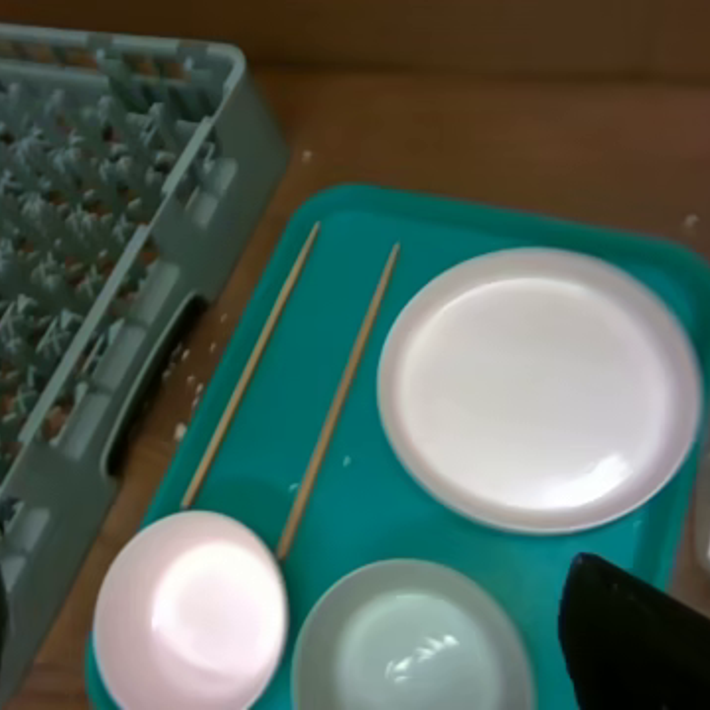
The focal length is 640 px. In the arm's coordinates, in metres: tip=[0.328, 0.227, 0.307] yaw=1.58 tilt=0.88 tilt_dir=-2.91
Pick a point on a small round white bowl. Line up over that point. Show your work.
Small round white bowl: pixel (411, 643)
Spot straight below the gripper: (425, 628)
Error right in the picture ≈ -0.008 m
Error up in the picture ≈ -0.009 m
Picture right, in the arm's axes = (cos(yaw), sin(yaw)) = (cos(1.58), sin(1.58)) = (-0.009, 1.000)
Picture up, in the arm's axes = (-sin(yaw), cos(yaw)) = (-1.000, -0.009)
Move = error right × picture right + error up × picture up = -0.008 × (-0.009, 1.000) + (-0.009) × (-1.000, -0.009) = (0.009, -0.008) m
New position = tip + move = (0.328, 0.227) + (0.009, -0.008) = (0.337, 0.219) m
Length of the move = √(0.009² + (-0.008)²) = 0.012 m
Already lined up (within 0.02 m)? 0.012 < 0.02, so yes
